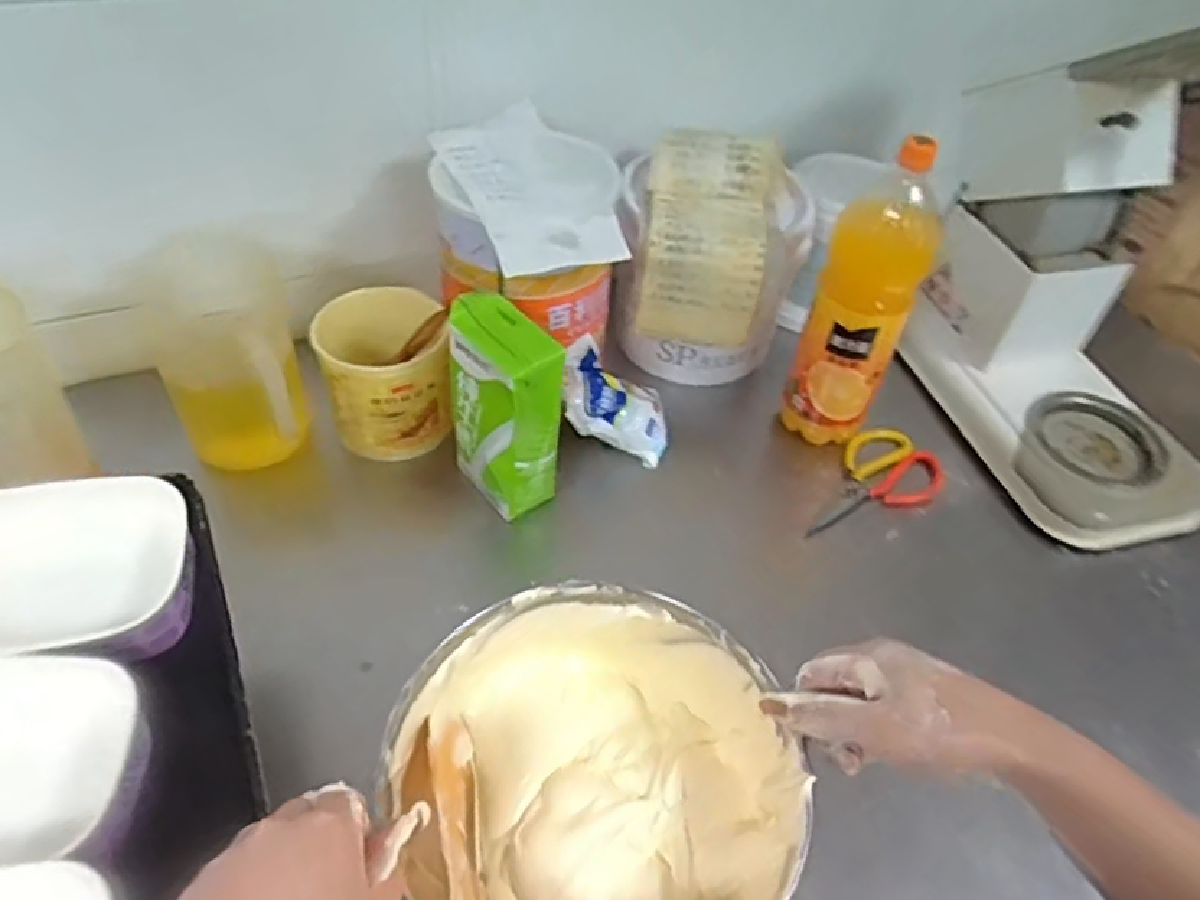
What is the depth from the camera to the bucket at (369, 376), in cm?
84.9
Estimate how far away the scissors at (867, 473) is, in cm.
88.6
